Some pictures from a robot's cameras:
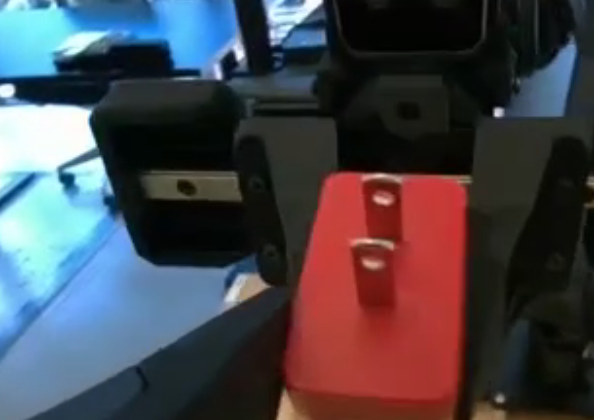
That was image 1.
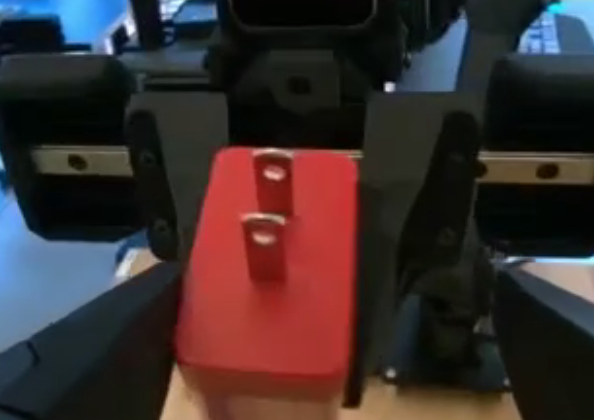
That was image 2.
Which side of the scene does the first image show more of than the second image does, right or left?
left
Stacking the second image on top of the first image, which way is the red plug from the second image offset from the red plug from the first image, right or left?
left
